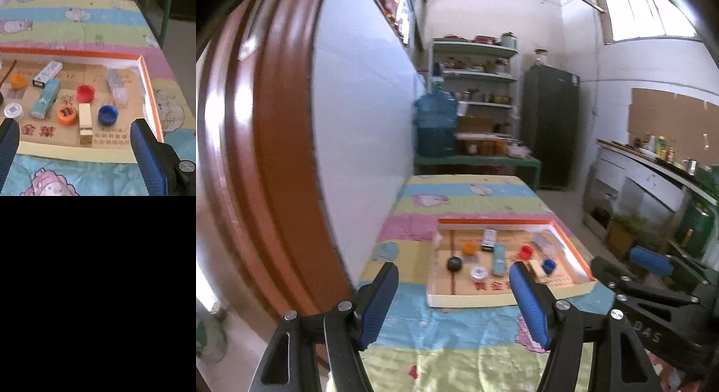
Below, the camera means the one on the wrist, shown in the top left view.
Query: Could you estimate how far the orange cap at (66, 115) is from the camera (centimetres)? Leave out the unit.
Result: 32.6
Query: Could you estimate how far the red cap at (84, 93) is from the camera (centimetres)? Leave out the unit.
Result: 37.3
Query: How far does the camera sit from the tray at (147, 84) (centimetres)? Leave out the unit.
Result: 37.5
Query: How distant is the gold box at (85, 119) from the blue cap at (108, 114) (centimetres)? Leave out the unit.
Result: 4.4
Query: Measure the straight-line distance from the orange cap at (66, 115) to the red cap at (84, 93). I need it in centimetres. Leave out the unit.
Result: 6.2
